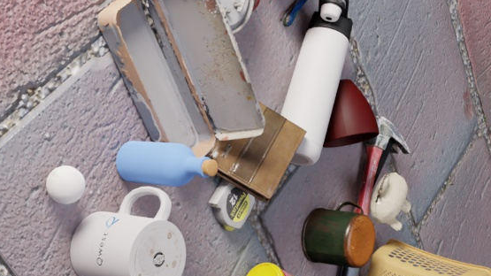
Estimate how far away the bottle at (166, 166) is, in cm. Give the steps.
Edges: (115, 161), (217, 166)
True span ≈ 11.3 cm
Span in pixels = √((217 − 115)² + (166 − 161)²) = 102 px
Focal length ≈ 810 px
Depth = focal length × true span ÷ span in pixels = 810 × 11.3 ÷ 102 = 89.7 cm
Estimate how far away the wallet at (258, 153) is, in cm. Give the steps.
Edges: (274, 110), (233, 184)
True span ≈ 11.0 cm
Span in pixels = √((274 − 233)² + (184 − 110)²) = 85 px
Depth = focal length × true span ÷ span in pixels = 810 × 11.0 ÷ 85 = 104.8 cm
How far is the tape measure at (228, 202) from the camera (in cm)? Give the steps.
Edges: (243, 189), (223, 228)
True span ≈ 5.8 cm
Span in pixels = √((243 − 223)² + (228 − 189)²) = 44 px
Depth = focal length × true span ÷ span in pixels = 810 × 5.8 ÷ 44 = 106.8 cm
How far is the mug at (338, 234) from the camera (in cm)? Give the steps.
Edges: (301, 234), (375, 235)
True span ≈ 11.3 cm
Span in pixels = √((375 − 301)² + (235 − 234)²) = 74 px
Depth = focal length × true span ÷ span in pixels = 810 × 11.3 ÷ 74 = 123.7 cm
